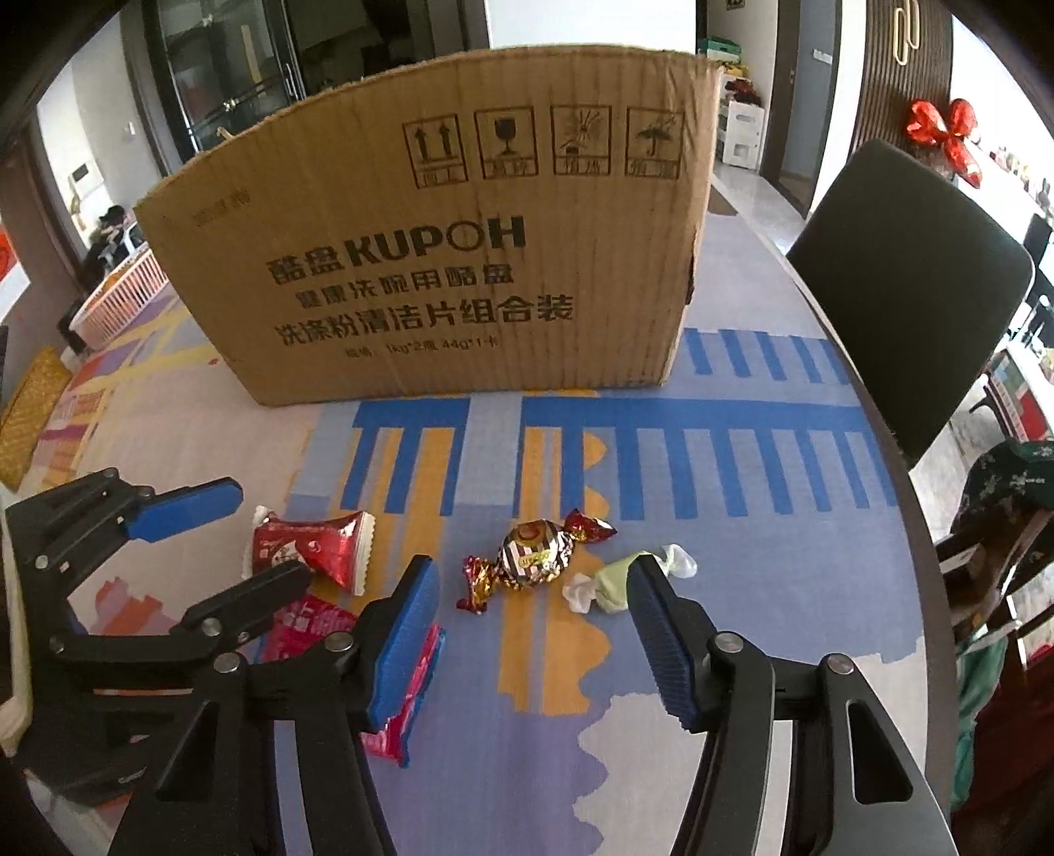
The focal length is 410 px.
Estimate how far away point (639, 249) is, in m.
0.123
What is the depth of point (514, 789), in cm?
10.4
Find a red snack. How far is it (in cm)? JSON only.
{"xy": [334, 548], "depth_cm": 14.3}
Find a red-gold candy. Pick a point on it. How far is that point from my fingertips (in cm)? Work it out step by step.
Where the fingertips would meet: pixel (536, 565), depth ~ 12.9 cm
Red-gold candy: pixel (535, 551), depth ~ 13.7 cm
Forward = object depth - fingertip depth = 13.7 - 12.9 = 0.8 cm
Right of the fingertips ~ 0.0 cm
Down from the fingertips ~ -0.3 cm
Straight-line distance = sqrt(forward**2 + right**2 + down**2) = sqrt(0.8**2 + 0.0**2 + (-0.3)**2) = 0.9 cm
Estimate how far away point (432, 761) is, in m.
0.111
